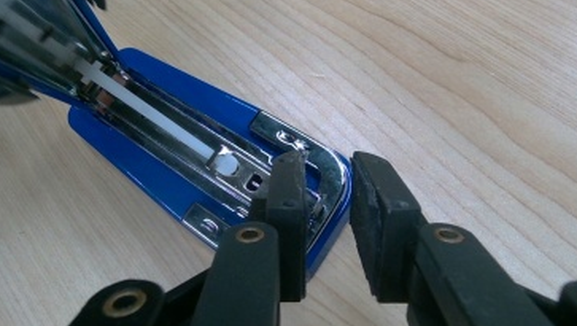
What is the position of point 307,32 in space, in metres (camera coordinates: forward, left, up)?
(0.169, -0.010, 0.064)

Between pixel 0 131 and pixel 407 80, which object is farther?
pixel 0 131

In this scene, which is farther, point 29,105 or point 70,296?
point 29,105

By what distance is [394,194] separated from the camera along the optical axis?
0.228 feet

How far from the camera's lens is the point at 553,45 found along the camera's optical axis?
146mm

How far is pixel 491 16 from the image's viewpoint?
0.156m

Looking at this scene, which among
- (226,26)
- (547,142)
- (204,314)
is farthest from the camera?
(226,26)

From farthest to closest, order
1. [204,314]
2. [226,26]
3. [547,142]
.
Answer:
1. [226,26]
2. [547,142]
3. [204,314]

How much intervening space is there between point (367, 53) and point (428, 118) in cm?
4.2

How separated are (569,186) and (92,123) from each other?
0.644ft

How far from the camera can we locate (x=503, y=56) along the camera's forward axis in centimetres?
14.8

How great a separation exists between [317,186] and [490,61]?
0.321 feet

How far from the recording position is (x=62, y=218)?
15.6 centimetres

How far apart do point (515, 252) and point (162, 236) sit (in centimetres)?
13.6

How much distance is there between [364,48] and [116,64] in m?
0.109

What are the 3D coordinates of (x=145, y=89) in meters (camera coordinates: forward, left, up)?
(0.149, 0.061, 0.031)

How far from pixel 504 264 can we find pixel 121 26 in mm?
214

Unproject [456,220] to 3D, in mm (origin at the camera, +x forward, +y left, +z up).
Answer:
(128, -64, -22)

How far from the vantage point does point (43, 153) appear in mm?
170

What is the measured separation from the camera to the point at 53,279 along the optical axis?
147 millimetres

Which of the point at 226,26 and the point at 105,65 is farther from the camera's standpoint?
the point at 226,26

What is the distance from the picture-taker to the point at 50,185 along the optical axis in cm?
16.3

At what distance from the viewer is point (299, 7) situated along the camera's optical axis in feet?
0.577
